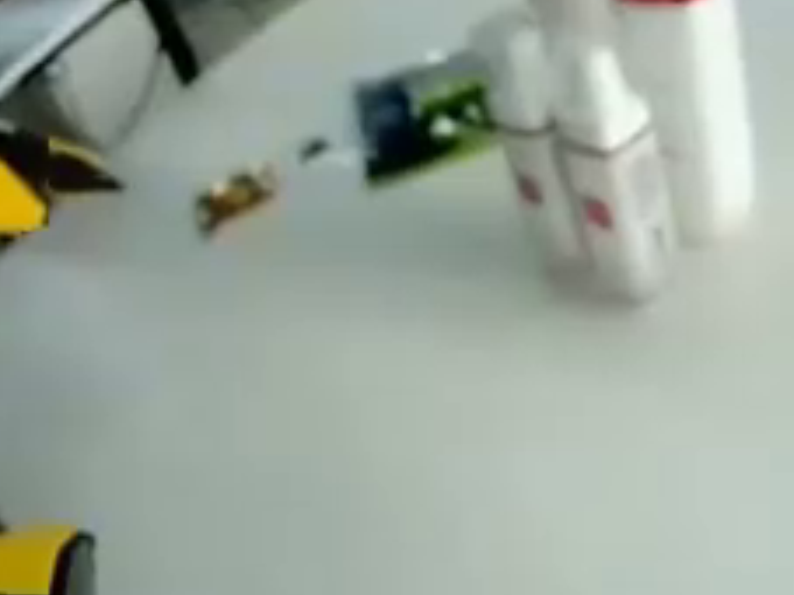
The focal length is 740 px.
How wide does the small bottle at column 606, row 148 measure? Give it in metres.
It's about 0.037 m across.
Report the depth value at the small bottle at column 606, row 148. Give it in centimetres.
I'd say 25.8 cm.
